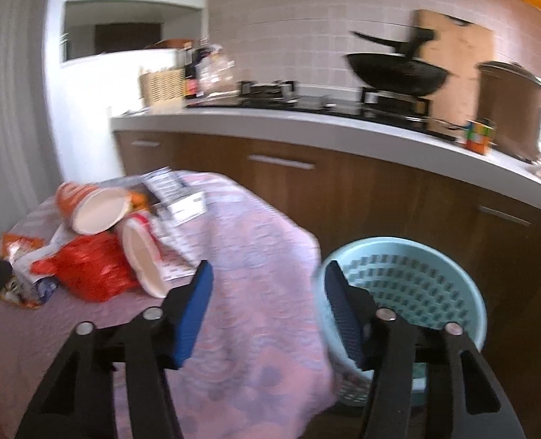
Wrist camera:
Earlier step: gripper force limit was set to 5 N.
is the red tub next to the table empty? it's pale teal, not red, and looks empty
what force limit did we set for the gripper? 5 N
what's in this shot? A kitchen with a cloth-covered table holding a pile of packets and other items, a round plastic tub beside it, and a counter with cookware behind, with black gripper fingers in the foreground.
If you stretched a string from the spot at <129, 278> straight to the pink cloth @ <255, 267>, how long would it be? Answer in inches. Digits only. 5.6
